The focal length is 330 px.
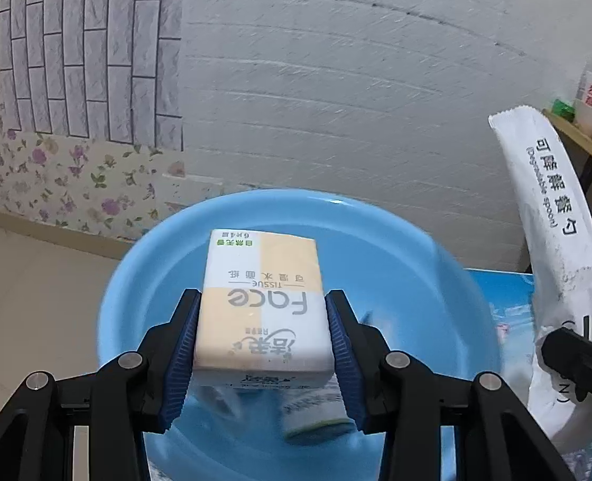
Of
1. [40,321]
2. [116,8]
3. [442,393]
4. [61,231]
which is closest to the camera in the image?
[442,393]

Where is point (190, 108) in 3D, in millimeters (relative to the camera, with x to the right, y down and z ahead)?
(-243, -308, 685)

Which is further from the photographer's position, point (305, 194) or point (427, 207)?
point (427, 207)

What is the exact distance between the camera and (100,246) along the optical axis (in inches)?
39.39

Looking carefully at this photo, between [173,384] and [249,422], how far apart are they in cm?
16.2

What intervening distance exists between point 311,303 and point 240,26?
65.4 centimetres

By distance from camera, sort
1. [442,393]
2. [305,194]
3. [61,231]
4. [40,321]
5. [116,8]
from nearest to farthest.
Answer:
[442,393], [305,194], [116,8], [40,321], [61,231]

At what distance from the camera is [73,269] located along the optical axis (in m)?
0.986

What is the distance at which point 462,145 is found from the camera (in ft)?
2.309

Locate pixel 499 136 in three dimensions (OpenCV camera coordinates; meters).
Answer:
(0.114, -0.054, 0.147)

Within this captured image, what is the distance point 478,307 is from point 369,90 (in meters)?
0.576

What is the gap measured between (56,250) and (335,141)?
3.635ft

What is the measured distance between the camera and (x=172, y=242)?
0.227 metres

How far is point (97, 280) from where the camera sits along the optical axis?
980 mm

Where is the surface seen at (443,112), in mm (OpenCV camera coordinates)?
(349, -286, 658)

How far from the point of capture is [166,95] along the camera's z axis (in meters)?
0.664

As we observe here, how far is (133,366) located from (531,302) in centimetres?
46.6

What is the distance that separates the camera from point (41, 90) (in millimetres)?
633

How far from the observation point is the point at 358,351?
3.46 inches

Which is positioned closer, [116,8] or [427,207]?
[116,8]

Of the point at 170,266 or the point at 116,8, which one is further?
the point at 116,8

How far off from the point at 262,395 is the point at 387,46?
0.663m

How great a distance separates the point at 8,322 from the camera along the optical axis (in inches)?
29.72
